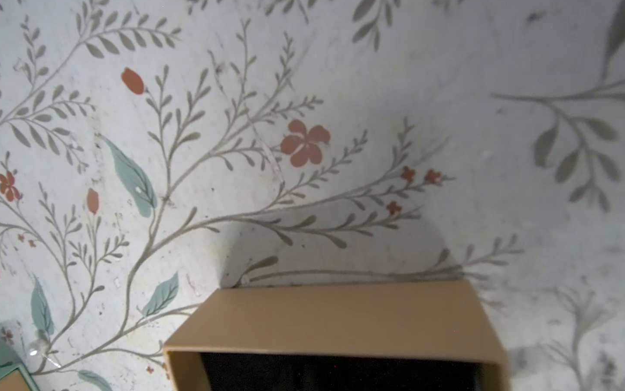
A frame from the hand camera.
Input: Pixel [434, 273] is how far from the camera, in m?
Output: Roughly 0.090 metres.
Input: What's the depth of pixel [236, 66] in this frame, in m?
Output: Roughly 0.092 metres.
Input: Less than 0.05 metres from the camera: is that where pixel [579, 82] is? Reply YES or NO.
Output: NO.
